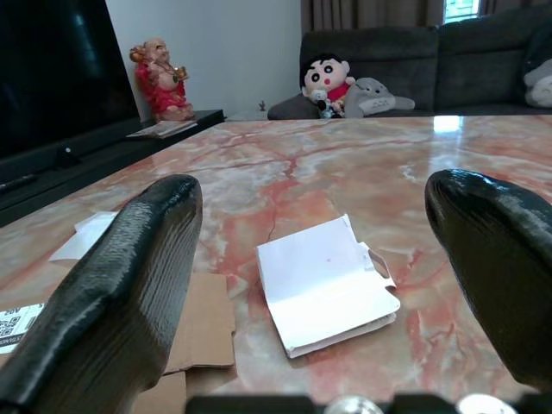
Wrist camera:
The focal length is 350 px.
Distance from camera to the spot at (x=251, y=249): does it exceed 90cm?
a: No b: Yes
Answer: a
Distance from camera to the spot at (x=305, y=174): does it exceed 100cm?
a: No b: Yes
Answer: a
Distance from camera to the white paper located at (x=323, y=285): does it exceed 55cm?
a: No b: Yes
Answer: a
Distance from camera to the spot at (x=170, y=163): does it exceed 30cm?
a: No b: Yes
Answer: b
